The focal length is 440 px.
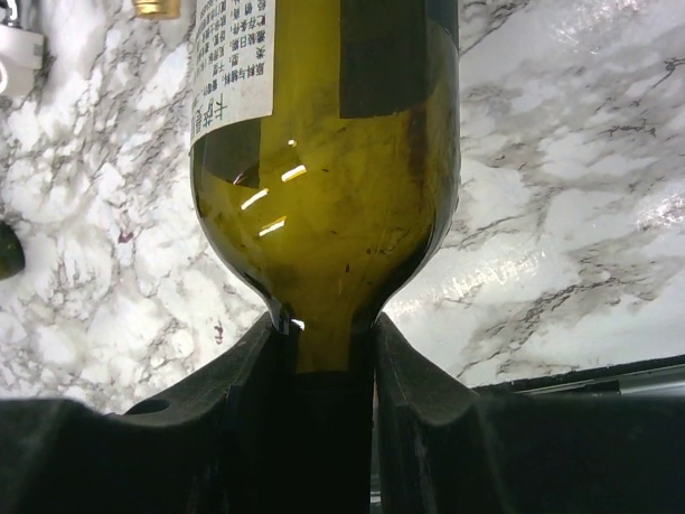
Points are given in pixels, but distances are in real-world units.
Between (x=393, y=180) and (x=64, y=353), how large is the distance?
604 millimetres

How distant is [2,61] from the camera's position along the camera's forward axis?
362 mm

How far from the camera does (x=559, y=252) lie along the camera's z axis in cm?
23.8

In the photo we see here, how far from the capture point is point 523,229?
24.4 cm

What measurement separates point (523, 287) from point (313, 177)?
19.4cm

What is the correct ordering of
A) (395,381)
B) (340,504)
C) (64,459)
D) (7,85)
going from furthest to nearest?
(7,85) > (340,504) > (395,381) > (64,459)

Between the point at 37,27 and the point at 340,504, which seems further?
the point at 37,27

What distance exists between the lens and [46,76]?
40.8 cm

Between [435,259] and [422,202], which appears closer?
[422,202]

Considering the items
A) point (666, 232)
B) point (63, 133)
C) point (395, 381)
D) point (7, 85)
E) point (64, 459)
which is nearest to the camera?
point (64, 459)

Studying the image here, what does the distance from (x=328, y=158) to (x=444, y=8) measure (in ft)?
0.16

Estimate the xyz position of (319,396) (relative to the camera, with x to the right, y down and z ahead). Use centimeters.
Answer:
(-0.6, 3.7, 11.7)

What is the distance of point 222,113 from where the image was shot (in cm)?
10.4

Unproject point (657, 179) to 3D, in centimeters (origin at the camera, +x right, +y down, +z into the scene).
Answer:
(15.1, -3.7, 20.7)

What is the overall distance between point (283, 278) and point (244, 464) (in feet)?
0.15

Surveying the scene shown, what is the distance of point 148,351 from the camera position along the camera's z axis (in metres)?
0.46

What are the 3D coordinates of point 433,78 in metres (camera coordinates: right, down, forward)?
(0.021, -0.042, 0.103)

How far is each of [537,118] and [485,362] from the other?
15.0 cm

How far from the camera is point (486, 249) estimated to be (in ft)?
0.84

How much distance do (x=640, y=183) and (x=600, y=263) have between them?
45 mm

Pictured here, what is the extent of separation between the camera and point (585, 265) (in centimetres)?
23.4

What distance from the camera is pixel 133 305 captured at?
17.76 inches

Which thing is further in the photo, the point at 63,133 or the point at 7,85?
the point at 63,133
